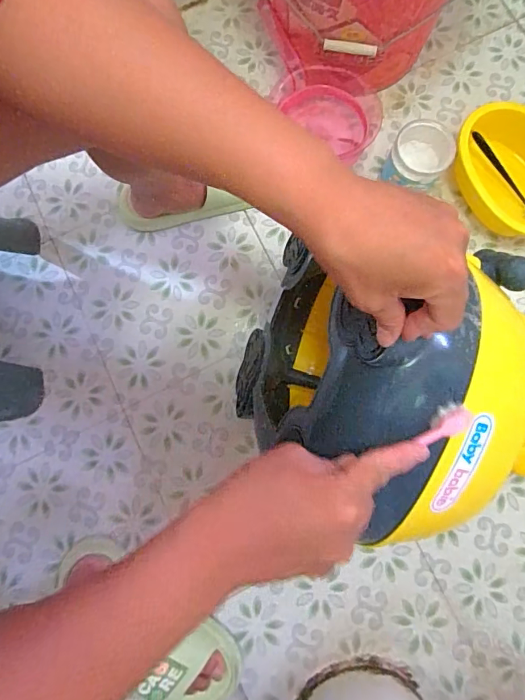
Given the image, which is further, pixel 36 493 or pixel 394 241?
pixel 36 493

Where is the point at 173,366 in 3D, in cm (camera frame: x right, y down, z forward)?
(-13.4, 0.9, 72.3)

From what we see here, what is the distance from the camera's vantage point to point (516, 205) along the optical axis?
0.685 meters

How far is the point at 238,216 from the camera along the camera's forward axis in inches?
28.29

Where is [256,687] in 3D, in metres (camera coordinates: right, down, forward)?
(-0.003, 0.439, 0.712)

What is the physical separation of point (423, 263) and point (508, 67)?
754mm

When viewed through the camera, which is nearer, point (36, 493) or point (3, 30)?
point (3, 30)

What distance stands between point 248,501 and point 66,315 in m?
0.573

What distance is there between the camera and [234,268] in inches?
28.24

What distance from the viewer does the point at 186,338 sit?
0.722 m

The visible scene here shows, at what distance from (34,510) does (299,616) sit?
16.27 inches

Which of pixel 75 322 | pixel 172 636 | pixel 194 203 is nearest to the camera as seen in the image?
pixel 172 636

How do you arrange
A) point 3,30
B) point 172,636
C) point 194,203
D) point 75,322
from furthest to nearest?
point 75,322, point 194,203, point 172,636, point 3,30

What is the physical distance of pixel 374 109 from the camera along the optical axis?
0.713 m

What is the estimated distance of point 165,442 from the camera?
2.367ft

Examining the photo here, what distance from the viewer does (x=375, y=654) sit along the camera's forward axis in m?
0.707

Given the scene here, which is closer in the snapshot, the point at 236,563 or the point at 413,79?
the point at 236,563

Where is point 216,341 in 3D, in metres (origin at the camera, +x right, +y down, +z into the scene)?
(-0.069, -0.028, 0.717)

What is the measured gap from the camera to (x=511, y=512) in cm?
69.7

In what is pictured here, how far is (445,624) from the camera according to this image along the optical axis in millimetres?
704

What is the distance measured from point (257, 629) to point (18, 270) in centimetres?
65.0

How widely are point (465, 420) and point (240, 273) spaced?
18.42 inches

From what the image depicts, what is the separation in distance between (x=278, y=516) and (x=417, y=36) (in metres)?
0.684
